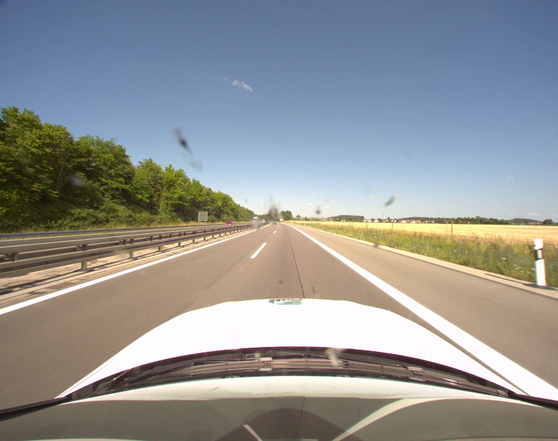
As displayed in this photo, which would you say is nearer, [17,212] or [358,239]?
[358,239]

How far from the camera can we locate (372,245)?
38.9 ft

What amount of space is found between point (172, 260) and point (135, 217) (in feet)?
109

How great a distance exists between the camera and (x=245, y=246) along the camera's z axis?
1310cm

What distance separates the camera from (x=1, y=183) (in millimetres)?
18109

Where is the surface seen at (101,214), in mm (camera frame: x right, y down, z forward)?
(-24311, -684, 28043)

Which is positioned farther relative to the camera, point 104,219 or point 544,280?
point 104,219

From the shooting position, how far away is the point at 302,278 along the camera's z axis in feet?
17.8

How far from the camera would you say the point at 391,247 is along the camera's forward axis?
1125 cm

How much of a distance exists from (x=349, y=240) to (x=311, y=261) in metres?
8.04

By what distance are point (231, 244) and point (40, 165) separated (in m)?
24.3

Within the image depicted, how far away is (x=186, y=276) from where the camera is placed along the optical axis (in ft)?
19.4

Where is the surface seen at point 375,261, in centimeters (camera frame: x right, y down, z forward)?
(330, 149, 742)

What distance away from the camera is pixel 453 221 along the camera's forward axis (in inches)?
458

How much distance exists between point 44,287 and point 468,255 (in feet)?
41.5

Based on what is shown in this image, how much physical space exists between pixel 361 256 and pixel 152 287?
7.19 m

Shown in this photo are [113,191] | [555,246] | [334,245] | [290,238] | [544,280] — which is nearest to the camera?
[544,280]

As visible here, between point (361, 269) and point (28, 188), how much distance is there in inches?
1205

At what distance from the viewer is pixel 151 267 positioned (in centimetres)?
708

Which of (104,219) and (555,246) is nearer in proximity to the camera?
(555,246)

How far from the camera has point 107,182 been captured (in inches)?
1344

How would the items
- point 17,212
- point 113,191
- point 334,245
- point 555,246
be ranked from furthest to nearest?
point 113,191 → point 17,212 → point 334,245 → point 555,246

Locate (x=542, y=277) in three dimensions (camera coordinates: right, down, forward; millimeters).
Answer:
(5829, 1286, 4684)
